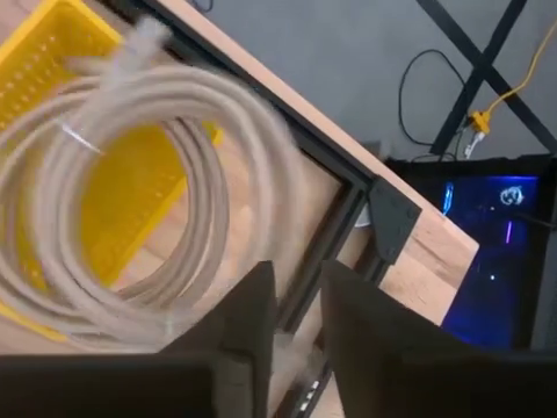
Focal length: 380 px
In this image, the depth of the spot at (123, 370) is roughly 34 millimetres.
Measured in 3D, the distance from the spot at (11, 56) to the spot at (468, 56) is 1697 millimetres.
The spot at (181, 233) appears at a camera distance of 293 millimetres.
From the viewpoint of this photo, the spot at (17, 94) is 211 millimetres away.
Of the spot at (468, 56) and the spot at (98, 328), the shallower in depth is the spot at (98, 328).
Given the spot at (504, 101) and the spot at (11, 56), the farther one from the lens is the spot at (504, 101).
distance from the spot at (123, 370) to the spot at (181, 233) is roughly 267 millimetres
